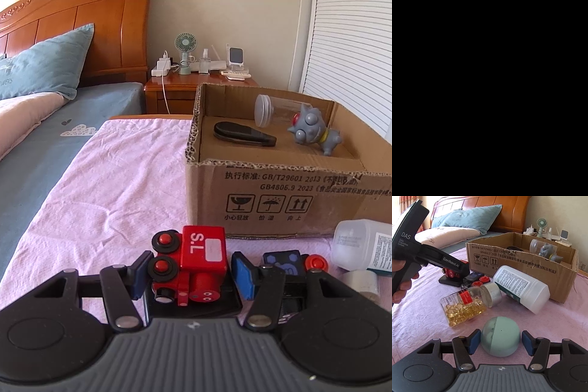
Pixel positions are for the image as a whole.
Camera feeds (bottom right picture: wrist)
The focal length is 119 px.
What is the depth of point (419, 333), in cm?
15.5
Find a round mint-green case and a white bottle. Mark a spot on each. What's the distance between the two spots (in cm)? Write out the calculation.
Round mint-green case: at (500, 337), depth: about 11.8 cm
White bottle: at (521, 288), depth: about 16.2 cm
Difference across the image: about 6.4 cm
Depth difference = 16.2 - 11.8 = 4.4 cm
Straight-line distance = sqrt(difference across the image^2 + depth difference^2) = sqrt(6.4^2 + 4.4^2) = 7.8 cm
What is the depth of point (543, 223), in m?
0.854
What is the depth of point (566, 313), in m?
0.202
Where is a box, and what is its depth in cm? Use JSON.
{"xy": [521, 259], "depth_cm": 20.3}
